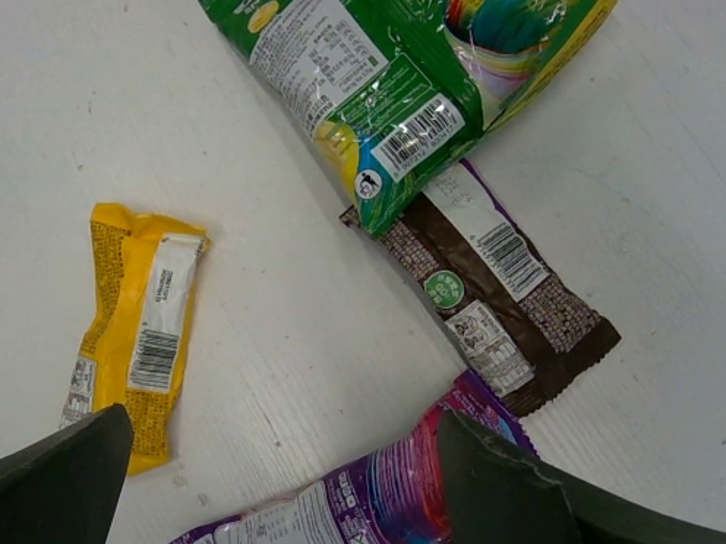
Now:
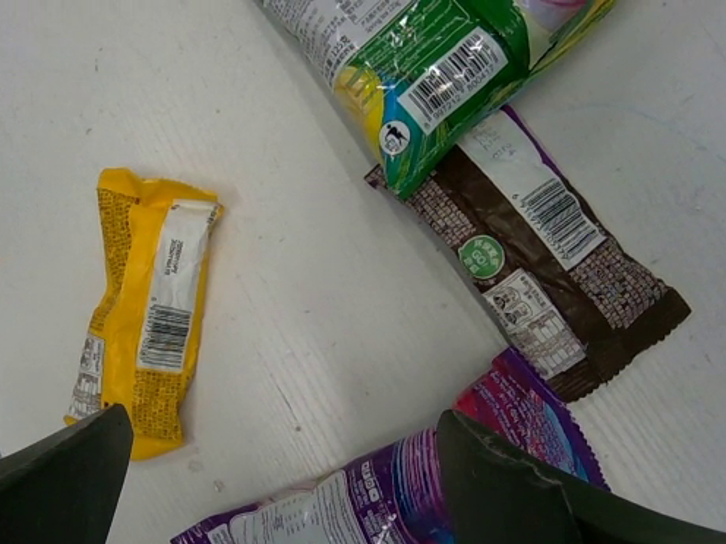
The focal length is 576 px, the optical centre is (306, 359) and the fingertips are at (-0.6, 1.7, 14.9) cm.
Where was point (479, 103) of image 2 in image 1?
[441, 156]
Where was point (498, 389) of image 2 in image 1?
[460, 406]
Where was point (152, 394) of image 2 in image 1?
[141, 412]
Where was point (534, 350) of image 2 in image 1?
[490, 371]
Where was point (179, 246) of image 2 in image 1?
[169, 275]
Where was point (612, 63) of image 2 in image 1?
[552, 126]
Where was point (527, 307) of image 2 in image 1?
[484, 334]
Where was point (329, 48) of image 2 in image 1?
[310, 105]
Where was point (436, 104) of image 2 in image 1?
[404, 157]
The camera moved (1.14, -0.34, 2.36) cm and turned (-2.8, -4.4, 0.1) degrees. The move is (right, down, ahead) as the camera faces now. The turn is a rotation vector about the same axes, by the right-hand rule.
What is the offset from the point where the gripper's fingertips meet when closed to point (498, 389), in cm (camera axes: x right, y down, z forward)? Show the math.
Same point in image 1: (460, 406)
Lens distortion: small
With the camera's turn undone = (460, 406) rotated by (2.8, 4.4, -0.1) degrees = (508, 378)
Disparity in y = 378 - 389 = -11 px
Pixels from centre = 378 - 359 = 19 px
Depth = (focal length · move down - pixels from centre · move ahead) / disparity = (576 · (-0.34) - 19 · 2.36) / (-11) = (-195.84 - 44.84) / (-11) = -240.68 / (-11) = 21.9 cm
Right of the camera = (x - centre x) · depth / focal length = (498 - 306) · 21.9 / 576 = 7.3 cm
Down from the camera = (y - centre y) · depth / focal length = (389 - 359) · 21.9 / 576 = 1.1 cm
Offset = (right, down, depth) - fingertips = (7.3, 1.1, 21.9) - (-0.6, 1.7, 14.9) = (7.9, -0.6, 7.0) cm
Between the fingers? no
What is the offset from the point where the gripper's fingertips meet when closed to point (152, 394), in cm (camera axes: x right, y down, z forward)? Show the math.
Same point in image 1: (141, 412)
Lens distortion: small
With the camera's turn undone = (141, 412) rotated by (2.8, 4.4, -0.1) degrees = (188, 383)
Disparity in x = 188 - 152 = 36 px
Pixels from centre = 188 - 306 = -118 px
Depth = (focal length · move right - pixels from centre · move ahead) / disparity = (576 · 1.14 - (-118) · 2.36) / 36 = (656.64 - (-278.48)) / 36 = 935.12 / 36 = 26.0 cm
Right of the camera = (x - centre x) · depth / focal length = (152 - 306) · 26.0 / 576 = -7.0 cm
Down from the camera = (y - centre y) · depth / focal length = (394 - 359) · 26.0 / 576 = 1.6 cm
Offset = (right, down, depth) - fingertips = (-7.0, 1.6, 26.0) - (-0.6, 1.7, 14.9) = (-6.4, -0.1, 11.1) cm
Between the fingers? no
